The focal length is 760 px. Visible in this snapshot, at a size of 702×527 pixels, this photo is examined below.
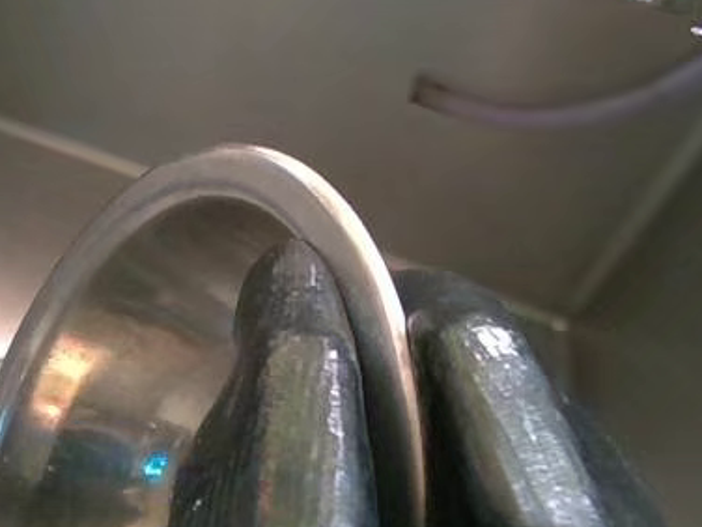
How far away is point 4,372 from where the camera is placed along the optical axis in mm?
161

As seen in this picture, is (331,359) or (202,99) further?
(202,99)

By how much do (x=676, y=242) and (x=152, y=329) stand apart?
291 millimetres

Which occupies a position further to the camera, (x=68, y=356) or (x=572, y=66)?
(x=572, y=66)

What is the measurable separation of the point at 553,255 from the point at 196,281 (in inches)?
13.47

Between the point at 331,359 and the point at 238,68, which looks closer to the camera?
the point at 331,359

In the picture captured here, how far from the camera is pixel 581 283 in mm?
448

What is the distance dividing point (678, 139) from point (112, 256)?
320 mm

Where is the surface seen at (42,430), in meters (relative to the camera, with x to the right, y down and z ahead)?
(-0.068, 0.037, 0.157)

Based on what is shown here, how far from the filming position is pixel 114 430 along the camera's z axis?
0.158m

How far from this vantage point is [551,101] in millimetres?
390

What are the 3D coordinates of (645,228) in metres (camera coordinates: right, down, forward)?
(0.149, -0.018, 0.404)

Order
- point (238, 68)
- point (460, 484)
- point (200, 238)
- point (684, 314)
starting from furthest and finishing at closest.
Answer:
point (238, 68)
point (684, 314)
point (200, 238)
point (460, 484)

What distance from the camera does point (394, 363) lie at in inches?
2.93

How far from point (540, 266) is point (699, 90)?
13.2cm

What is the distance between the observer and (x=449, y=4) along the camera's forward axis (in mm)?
369

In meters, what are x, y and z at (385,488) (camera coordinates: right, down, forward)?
(0.003, 0.021, 0.069)

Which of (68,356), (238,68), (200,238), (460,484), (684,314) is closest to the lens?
(460,484)

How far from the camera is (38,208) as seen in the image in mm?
434

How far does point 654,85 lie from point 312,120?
0.173 m

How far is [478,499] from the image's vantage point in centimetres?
6.1

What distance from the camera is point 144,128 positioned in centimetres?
45.4

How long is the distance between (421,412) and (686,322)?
0.978ft
